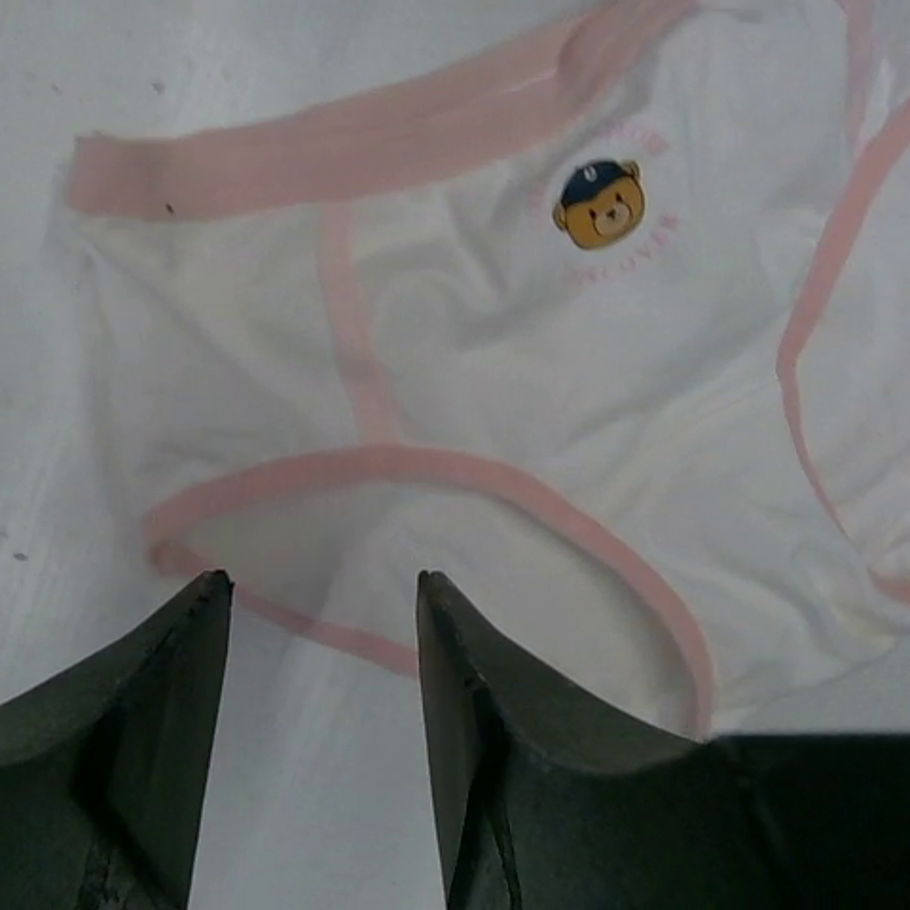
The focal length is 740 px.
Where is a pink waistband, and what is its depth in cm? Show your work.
Pixel: (440, 124)
Edges: (73, 207), (633, 63)
Size in the image = √((633 - 73)² + (207 - 63)²) = 578 px
Physical size ≈ 14.8 cm
Distance = focal length · physical size / size in the image = 740 · 14.8 / 578 = 18.9 cm
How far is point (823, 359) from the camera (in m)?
0.22
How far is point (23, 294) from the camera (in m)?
0.17
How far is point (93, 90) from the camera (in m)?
0.17
